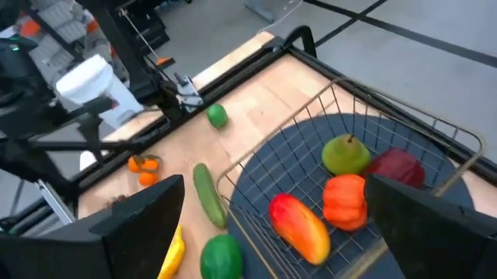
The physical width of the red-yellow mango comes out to 2 inches.
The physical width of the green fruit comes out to 3 inches.
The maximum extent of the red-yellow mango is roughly 5 inches.
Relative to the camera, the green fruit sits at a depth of 15 inches.
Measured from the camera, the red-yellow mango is 14 inches away.
